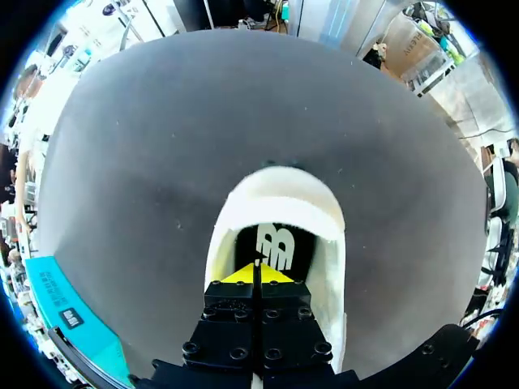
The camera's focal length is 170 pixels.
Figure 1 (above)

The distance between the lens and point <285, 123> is 18.3 cm.
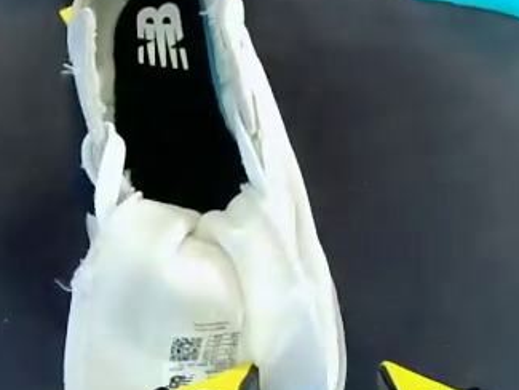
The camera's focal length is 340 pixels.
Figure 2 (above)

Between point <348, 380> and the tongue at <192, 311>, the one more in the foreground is the tongue at <192, 311>.
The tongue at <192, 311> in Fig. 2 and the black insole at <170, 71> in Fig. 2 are 12.5 cm apart.
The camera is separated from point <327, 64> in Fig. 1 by 18.9 cm.
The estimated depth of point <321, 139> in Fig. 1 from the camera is 17.9 cm.
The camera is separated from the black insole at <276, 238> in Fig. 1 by 12.3 cm.
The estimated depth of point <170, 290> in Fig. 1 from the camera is 17.3 cm.
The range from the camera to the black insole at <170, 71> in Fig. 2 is 17.1 cm.
